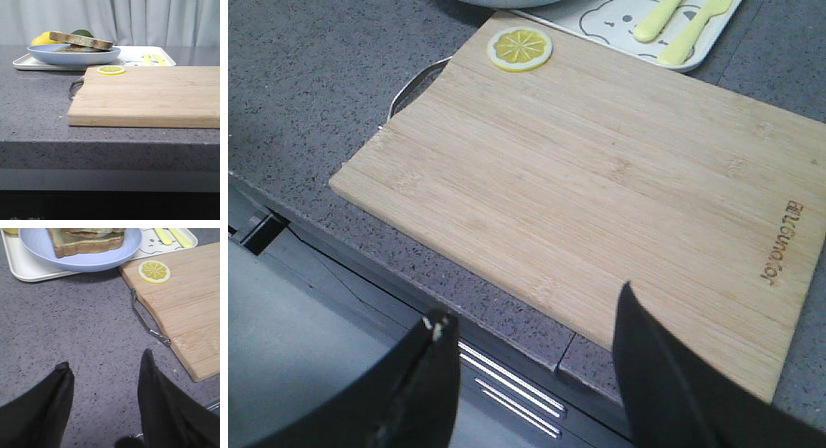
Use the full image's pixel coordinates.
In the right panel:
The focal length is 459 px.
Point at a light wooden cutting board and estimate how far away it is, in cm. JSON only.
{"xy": [602, 187], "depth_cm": 33.8}
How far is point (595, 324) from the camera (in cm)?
28.7
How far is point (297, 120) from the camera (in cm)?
40.5
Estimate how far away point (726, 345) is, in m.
0.275
